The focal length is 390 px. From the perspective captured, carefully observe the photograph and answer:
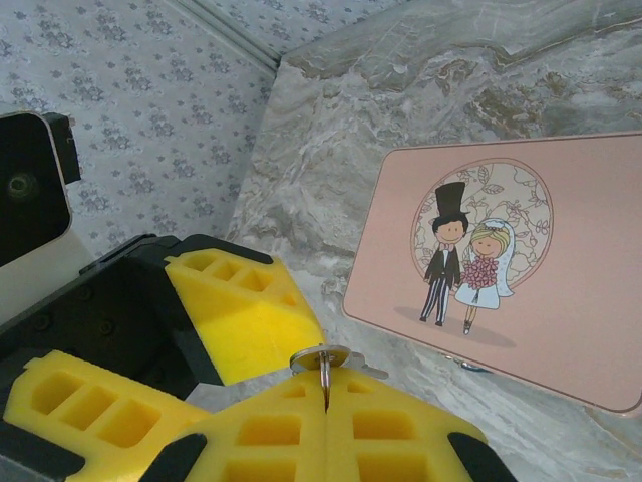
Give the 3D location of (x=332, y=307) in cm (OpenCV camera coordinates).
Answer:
(1.3, 8.7, 51.8)

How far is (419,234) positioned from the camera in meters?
0.350

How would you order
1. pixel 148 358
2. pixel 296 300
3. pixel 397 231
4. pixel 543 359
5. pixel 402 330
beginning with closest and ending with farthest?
pixel 296 300 < pixel 148 358 < pixel 543 359 < pixel 402 330 < pixel 397 231

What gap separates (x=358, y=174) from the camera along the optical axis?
0.553 metres

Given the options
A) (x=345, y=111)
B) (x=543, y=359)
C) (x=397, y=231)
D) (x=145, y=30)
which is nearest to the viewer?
(x=543, y=359)

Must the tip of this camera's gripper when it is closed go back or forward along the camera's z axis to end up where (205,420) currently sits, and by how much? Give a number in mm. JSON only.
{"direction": "back", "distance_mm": 24}

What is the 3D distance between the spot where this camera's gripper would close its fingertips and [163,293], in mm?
84

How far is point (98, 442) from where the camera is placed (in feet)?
0.280

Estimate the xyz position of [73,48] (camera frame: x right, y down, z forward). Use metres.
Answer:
(-0.409, -0.317, 0.638)

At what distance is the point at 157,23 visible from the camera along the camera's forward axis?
2.362 ft

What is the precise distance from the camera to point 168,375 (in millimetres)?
162

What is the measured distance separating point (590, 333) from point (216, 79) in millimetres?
789

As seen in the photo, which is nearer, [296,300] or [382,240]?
[296,300]

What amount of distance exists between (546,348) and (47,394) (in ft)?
0.881

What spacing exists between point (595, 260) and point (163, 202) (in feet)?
2.325

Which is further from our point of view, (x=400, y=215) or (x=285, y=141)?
(x=285, y=141)

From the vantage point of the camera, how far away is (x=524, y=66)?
417mm

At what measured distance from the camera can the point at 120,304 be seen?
0.480 ft

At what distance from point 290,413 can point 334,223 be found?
0.493m

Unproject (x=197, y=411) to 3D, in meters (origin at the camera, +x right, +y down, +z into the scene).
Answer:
(-0.030, 0.041, 0.094)

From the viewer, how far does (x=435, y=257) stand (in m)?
0.332

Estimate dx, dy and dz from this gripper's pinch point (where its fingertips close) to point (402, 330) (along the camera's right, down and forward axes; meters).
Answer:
(0.068, 0.041, 0.241)

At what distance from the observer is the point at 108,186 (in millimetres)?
692

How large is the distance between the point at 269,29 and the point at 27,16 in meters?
0.400

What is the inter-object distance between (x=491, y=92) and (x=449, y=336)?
0.290 m

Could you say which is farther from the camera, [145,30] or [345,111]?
[145,30]

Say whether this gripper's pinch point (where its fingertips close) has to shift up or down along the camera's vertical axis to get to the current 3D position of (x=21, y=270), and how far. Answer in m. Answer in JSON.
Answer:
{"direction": "up", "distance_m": 0.026}
